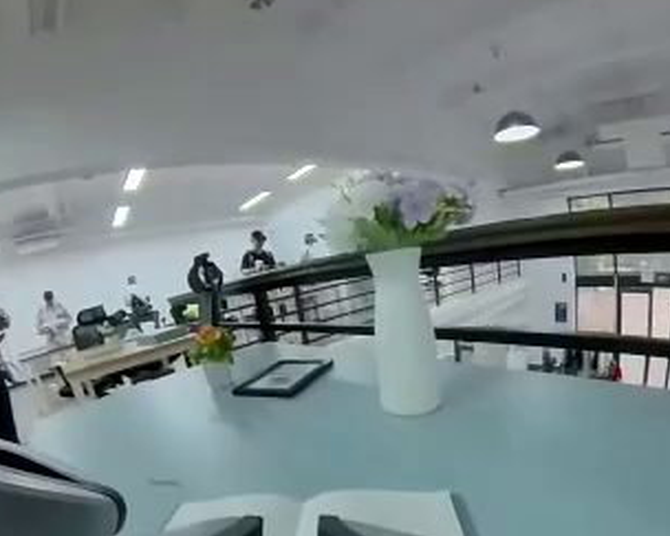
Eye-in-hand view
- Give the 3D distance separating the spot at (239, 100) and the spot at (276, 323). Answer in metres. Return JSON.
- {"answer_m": 2.4}
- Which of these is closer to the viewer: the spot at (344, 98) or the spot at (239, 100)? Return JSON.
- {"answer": "spot at (239, 100)"}
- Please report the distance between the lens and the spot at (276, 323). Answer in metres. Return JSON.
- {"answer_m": 1.4}
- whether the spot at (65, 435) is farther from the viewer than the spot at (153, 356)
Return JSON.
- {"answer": false}
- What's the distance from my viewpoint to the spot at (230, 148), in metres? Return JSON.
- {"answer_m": 2.9}
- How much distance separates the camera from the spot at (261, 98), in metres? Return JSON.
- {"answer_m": 3.0}
